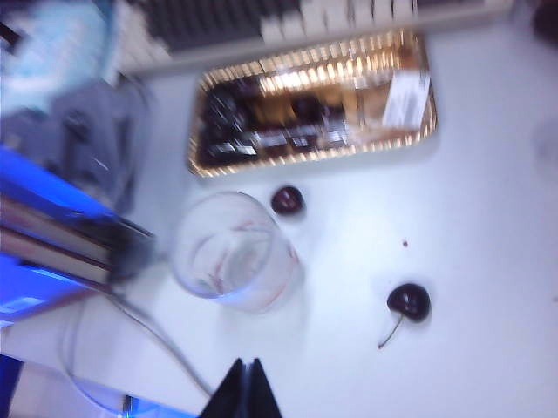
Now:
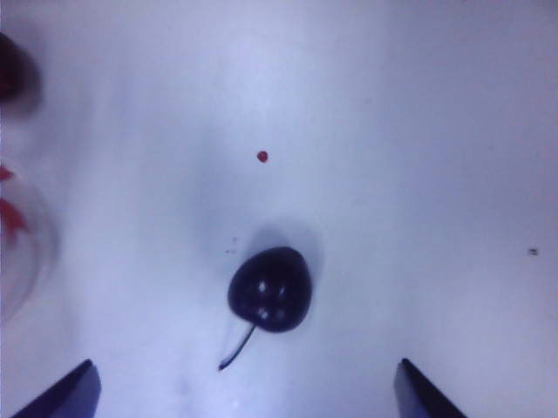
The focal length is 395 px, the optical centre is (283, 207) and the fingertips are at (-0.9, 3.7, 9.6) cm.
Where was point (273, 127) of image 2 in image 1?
[411, 231]
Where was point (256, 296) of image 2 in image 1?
[402, 301]
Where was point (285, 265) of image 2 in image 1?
[416, 289]
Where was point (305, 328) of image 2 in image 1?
[426, 325]
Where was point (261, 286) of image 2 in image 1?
[404, 296]
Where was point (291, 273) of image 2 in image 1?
[419, 293]
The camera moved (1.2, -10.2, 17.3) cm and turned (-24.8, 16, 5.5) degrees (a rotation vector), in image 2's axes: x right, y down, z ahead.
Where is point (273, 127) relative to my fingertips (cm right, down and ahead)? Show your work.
Same point in image 1: (411, 231)
Lens distortion: small
Without the rotation = (411, 231) rotated by (24.8, -16, -5.5) degrees = (293, 48)
Parallax in y = 48 − 127 = -79 px
Pixels from centre = 48 − 207 = -159 px
Depth = (focal length × move down − pixels from centre × move ahead) / parallax = (395 × (-10.2) − (-159) × 17.3) / (-79) = (-4029 − (-2750.7)) / (-79) = -1278.3 / (-79) = 16.2 cm
Right of the camera = (x − centre x) × depth / focal length = (273 − 283) × 16.2 / 395 = -0.4 cm
Down from the camera = (y − centre y) × depth / focal length = (127 − 207) × 16.2 / 395 = -3.3 cm
From the fingertips = (right, down, depth) − fingertips = (-0.4, -3.3, 16.2) − (-0.9, 3.7, 9.6) = (0.5, -7.0, 6.6) cm
Between the fingers? no
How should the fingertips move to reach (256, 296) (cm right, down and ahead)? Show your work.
Same point in image 1: (402, 301)
Lens distortion: small
Without the rotation = (402, 301) rotated by (24.8, -16, -5.5) degrees = (286, 120)
Parallax in y = 120 − 296 = -176 px
Pixels from centre = 120 − 207 = -87 px
Depth = (focal length × move down − pixels from centre × move ahead) / parallax = (395 × (-10.2) − (-87) × 17.3) / (-176) = (-4029 − (-1505.1)) / (-176) = -2523.9 / (-176) = 14.3 cm
Right of the camera = (x − centre x) × depth / focal length = (256 − 283) × 14.3 / 395 = -1.0 cm
Down from the camera = (y − centre y) × depth / focal length = (296 − 207) × 14.3 / 395 = 3.2 cm
From the fingertips = (right, down, depth) − fingertips = (-1.0, 3.2, 14.3) − (-0.9, 3.7, 9.6) = (-0.1, -0.5, 4.7) cm
Between the fingers? no
